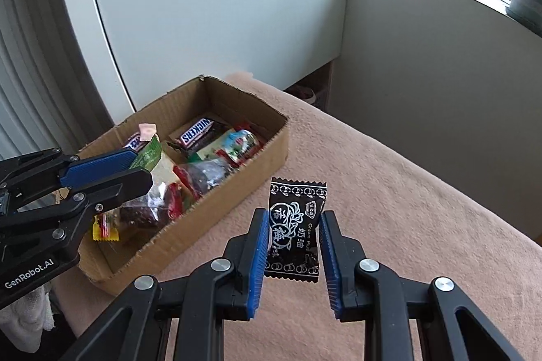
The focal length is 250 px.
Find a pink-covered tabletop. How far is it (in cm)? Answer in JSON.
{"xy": [434, 221], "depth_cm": 25.0}
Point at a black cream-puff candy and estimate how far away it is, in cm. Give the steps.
Pixel: (296, 228)
Opposite edges: (289, 279), (299, 180)
Apparent size = √((299 - 289)² + (279 - 180)²) = 100 px
Physical size ≈ 4.9 cm
Depth = focal length · physical size / apparent size = 250 · 4.9 / 100 = 12.2 cm
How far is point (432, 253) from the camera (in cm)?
22.5
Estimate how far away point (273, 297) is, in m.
0.200
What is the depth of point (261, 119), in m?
0.298
